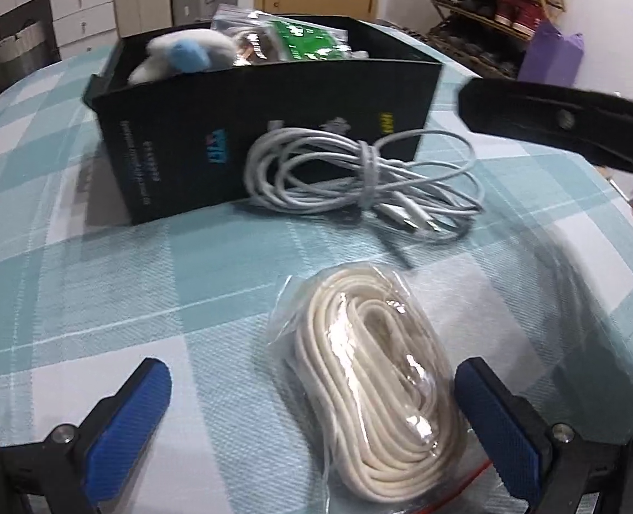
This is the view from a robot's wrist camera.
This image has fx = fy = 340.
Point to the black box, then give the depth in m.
[182, 111], 0.125 meters
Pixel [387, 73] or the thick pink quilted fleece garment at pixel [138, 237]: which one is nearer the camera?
I can't tell, because I don't see any thick pink quilted fleece garment.
